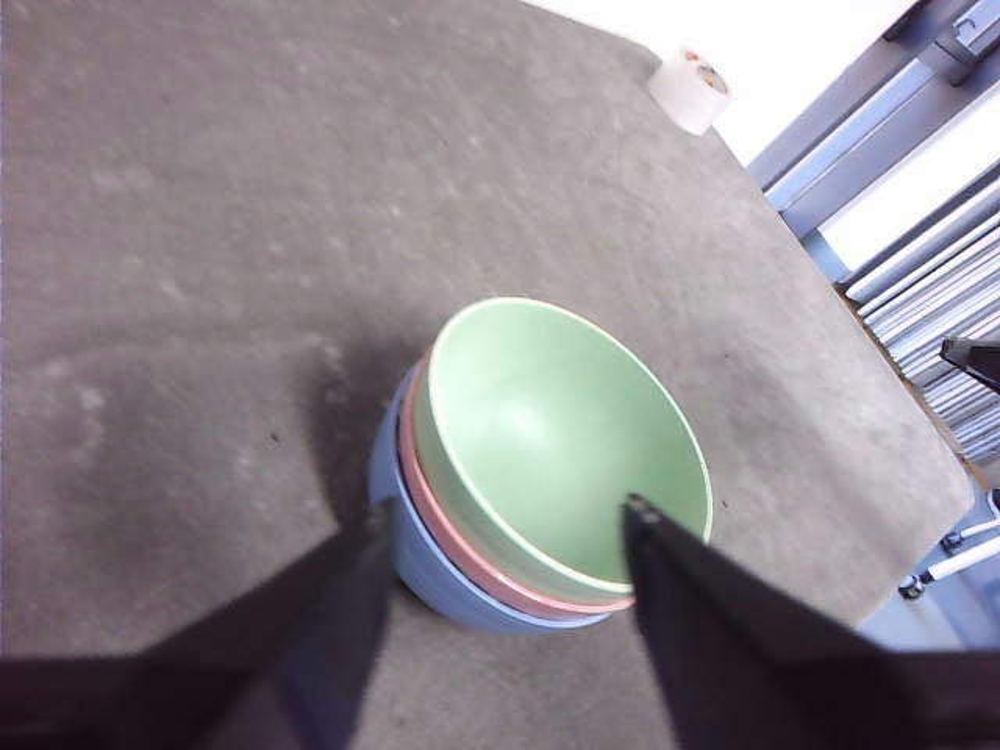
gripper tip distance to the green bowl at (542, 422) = 27 centimeters.
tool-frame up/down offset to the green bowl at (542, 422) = Down by 9 centimeters.
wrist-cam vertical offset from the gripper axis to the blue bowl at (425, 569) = Down by 11 centimeters.
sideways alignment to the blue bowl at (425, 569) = Left by 4 centimeters.
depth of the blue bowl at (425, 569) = 29 centimeters.
